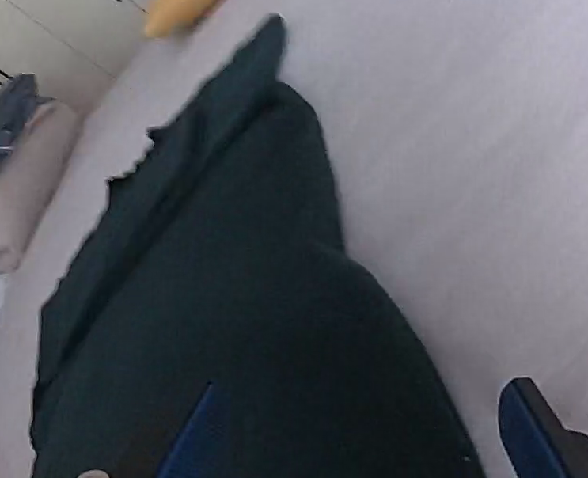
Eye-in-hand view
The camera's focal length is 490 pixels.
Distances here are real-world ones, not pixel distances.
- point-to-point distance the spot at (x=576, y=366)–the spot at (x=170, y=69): 776 mm
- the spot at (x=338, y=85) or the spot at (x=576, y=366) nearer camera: the spot at (x=576, y=366)
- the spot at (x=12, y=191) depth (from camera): 1318 mm
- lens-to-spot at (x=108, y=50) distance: 2296 mm
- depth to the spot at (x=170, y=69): 762 mm
